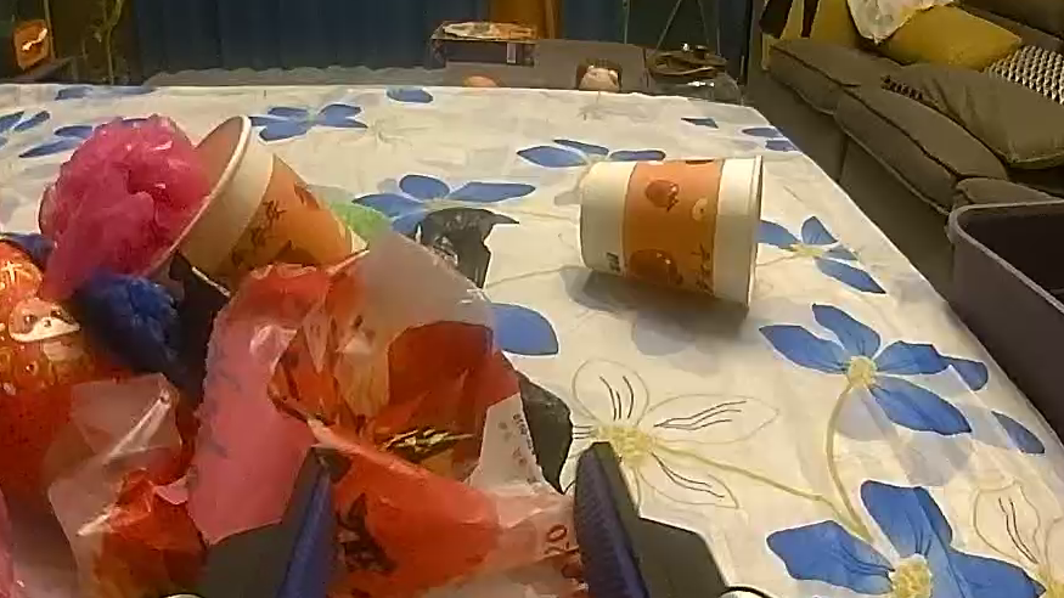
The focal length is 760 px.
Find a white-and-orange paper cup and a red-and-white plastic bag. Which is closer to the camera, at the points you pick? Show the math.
White-and-orange paper cup: at (670, 225), depth: about 32.3 cm
Red-and-white plastic bag: at (427, 529), depth: about 11.5 cm
Depths: 11.5 < 32.3
Answer: red-and-white plastic bag
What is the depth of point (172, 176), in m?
0.233
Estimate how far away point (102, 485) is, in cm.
14.5
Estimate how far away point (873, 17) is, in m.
2.252
